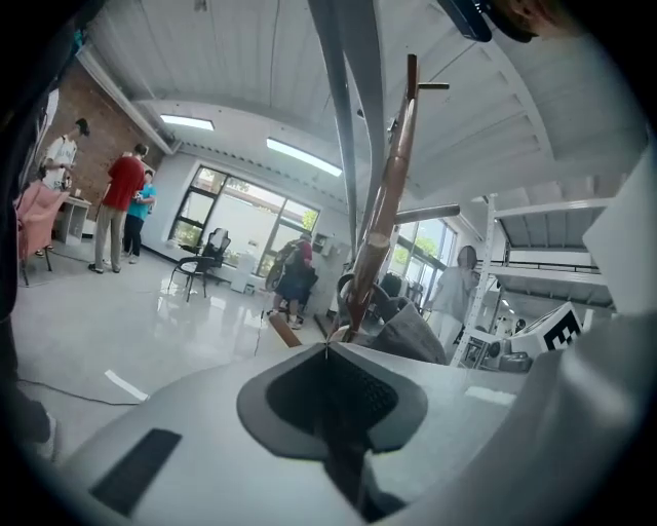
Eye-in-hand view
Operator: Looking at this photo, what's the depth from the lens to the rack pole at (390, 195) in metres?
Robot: 0.17m
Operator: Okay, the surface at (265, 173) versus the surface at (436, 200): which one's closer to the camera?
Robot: the surface at (436, 200)
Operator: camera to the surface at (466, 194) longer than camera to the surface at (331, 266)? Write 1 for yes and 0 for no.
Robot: 0
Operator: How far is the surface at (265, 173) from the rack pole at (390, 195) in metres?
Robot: 3.74m
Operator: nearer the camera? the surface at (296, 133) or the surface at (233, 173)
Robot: the surface at (296, 133)
